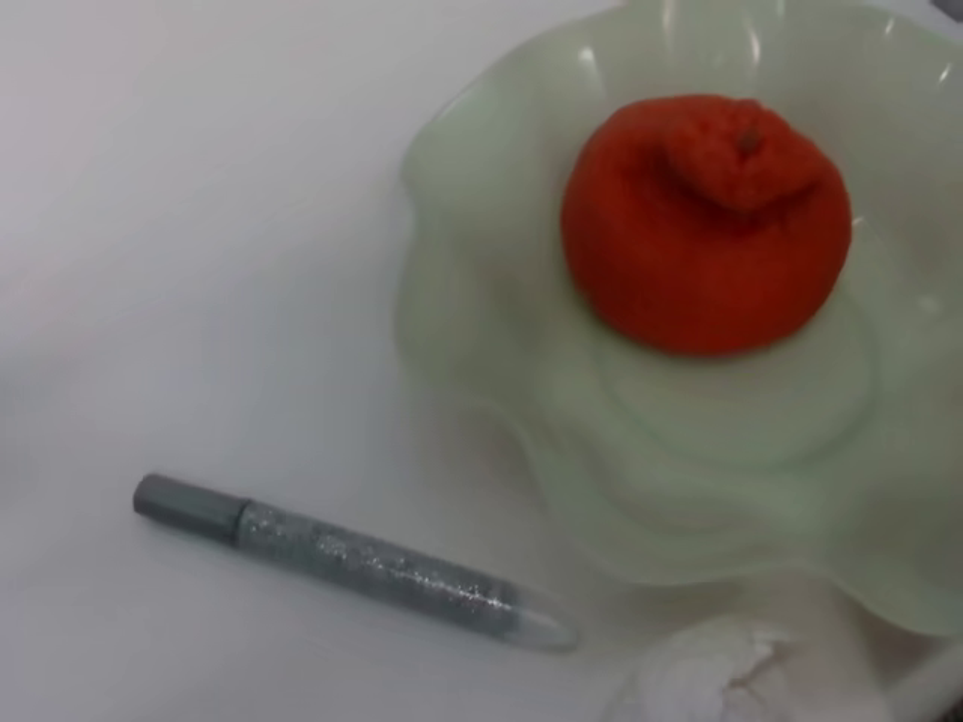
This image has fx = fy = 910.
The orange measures 0.085 m across.
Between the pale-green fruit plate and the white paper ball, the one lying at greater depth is the pale-green fruit plate.
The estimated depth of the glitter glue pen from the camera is 0.246 m.
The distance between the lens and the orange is 0.260 m.
